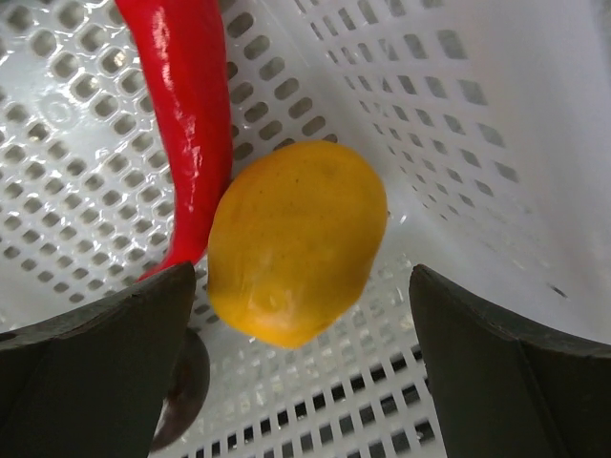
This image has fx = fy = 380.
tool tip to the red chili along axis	3.6 cm.
